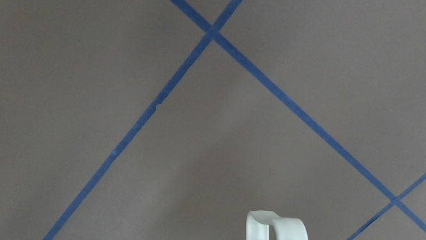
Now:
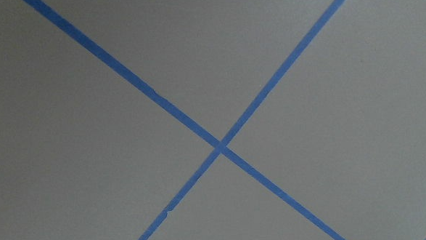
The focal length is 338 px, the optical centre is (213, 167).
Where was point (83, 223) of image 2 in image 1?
[69, 111]
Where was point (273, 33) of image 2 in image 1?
out of view
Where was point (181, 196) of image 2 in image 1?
[170, 88]
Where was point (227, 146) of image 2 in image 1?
[219, 32]
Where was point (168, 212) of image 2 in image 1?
[157, 106]
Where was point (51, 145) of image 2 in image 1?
[30, 18]
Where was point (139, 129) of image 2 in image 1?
[122, 5]
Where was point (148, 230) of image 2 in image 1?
[136, 124]
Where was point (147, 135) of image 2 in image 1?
[131, 13]
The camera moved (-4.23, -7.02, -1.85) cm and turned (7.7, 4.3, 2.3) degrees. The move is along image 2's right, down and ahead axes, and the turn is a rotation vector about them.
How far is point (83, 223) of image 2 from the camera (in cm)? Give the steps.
Match in image 1: (69, 111)
Lens distortion: small
With the camera's turn undone = (69, 111) rotated by (-7.7, -4.3, -2.3) degrees = (39, 162)
Shift in y = 162 − 223 = -61 px
Pixels from centre = 162 − 167 = -5 px
Depth = (focal length × move down − pixels from centre × move ahead) ÷ shift = (338 × (-7.02) − (-5) × (-1.85)) ÷ (-61) = (-2372.76 − 9.25) ÷ (-61) = -2382.01 ÷ (-61) = 39.0 cm
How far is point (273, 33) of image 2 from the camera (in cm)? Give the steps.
Match in image 1: out of view, so can't triangulate
Estimated depth ≈ 36.4 cm
